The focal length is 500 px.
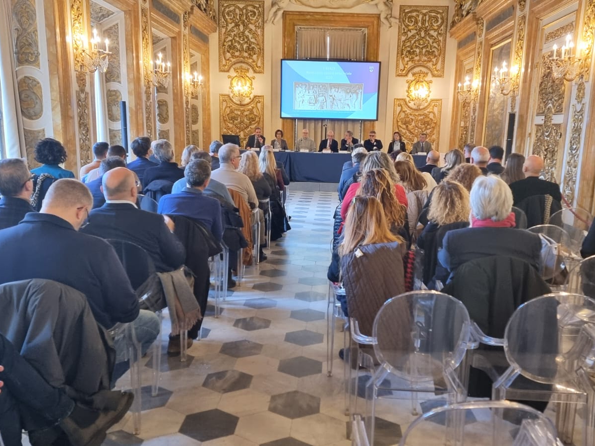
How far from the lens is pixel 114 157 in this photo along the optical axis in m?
4.12

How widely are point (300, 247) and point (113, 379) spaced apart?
171 inches

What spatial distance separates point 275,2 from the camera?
1329 cm

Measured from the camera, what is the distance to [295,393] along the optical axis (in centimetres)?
310

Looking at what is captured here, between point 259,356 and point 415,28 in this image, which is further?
point 415,28

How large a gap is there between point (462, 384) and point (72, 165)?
5.35 meters

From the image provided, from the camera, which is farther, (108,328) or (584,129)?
(584,129)

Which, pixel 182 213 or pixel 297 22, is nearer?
pixel 182 213

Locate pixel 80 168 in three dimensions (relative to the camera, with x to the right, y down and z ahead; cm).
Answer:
(-271, -69, 646)

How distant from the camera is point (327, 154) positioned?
11.7 meters

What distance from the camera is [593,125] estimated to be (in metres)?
5.95

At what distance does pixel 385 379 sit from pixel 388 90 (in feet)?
40.2

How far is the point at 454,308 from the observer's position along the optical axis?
2.06 metres

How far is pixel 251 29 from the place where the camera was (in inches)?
535

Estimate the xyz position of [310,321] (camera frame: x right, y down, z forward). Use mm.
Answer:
(113, 829, 4250)

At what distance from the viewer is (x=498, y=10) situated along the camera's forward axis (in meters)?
9.61

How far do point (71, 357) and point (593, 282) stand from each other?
9.09 feet

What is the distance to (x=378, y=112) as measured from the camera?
13.7m

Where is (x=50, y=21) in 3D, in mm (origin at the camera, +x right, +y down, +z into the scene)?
(-2713, -2223, 5694)

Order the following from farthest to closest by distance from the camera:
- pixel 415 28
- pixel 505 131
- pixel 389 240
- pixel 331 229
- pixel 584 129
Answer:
pixel 415 28, pixel 505 131, pixel 331 229, pixel 584 129, pixel 389 240

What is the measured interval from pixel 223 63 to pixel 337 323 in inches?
435

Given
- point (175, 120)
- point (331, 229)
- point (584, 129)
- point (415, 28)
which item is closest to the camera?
point (584, 129)

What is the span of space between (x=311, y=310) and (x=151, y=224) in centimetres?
203
